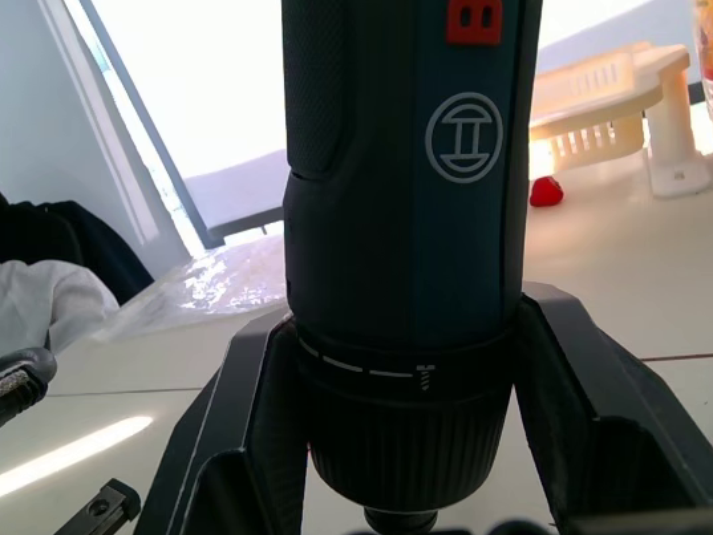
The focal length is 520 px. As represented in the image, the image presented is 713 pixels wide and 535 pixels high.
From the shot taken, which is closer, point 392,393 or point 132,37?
point 392,393

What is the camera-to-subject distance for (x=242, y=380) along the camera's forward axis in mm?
73

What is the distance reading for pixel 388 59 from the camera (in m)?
0.066

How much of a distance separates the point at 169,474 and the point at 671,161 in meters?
0.483

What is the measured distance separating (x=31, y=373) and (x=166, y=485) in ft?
0.430

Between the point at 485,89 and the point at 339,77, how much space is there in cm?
1.9

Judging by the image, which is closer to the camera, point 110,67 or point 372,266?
point 372,266

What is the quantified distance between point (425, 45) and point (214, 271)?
0.636m

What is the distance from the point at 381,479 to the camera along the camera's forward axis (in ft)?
0.282

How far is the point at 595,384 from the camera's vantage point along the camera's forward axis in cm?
6.4

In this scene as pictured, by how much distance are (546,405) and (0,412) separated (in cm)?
16.2

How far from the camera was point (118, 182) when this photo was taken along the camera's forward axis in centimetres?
113.3

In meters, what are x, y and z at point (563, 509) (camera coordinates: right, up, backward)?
(0.029, -0.033, -0.068)

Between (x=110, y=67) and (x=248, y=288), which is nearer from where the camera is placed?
(x=248, y=288)

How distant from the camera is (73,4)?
1.001 m

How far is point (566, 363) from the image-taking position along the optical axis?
0.067 metres

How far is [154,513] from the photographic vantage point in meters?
0.060

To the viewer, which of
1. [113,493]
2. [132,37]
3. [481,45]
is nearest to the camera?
[481,45]

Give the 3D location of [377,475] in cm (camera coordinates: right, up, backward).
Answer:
(0.4, -3.6, -8.6)

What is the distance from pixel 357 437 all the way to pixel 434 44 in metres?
0.060

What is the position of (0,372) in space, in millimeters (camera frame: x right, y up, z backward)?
(-114, -34, -160)

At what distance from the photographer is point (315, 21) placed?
68 millimetres

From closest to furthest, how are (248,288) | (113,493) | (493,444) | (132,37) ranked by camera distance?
1. (493,444)
2. (113,493)
3. (248,288)
4. (132,37)
